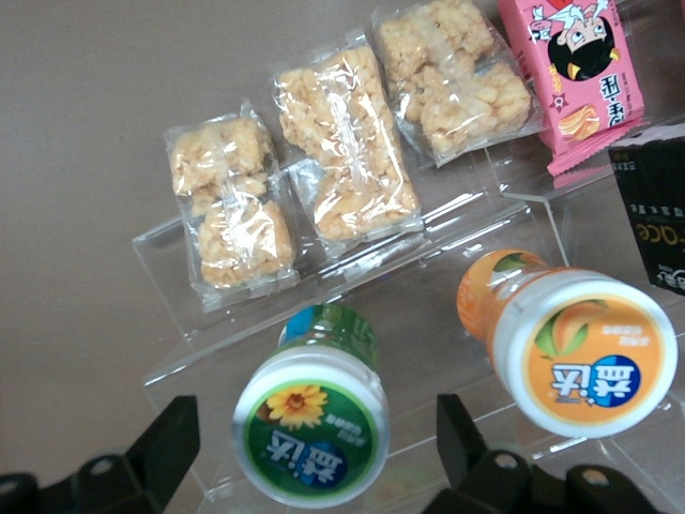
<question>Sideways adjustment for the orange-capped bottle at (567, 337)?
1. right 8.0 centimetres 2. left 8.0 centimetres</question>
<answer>1. right 8.0 centimetres</answer>
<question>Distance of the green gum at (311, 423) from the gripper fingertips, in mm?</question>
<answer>17 millimetres</answer>
